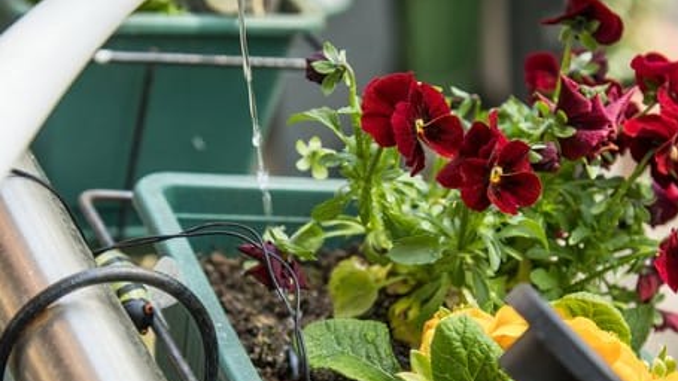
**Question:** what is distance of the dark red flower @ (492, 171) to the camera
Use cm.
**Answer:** 123.1

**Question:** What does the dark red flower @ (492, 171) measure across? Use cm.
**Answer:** 5.2

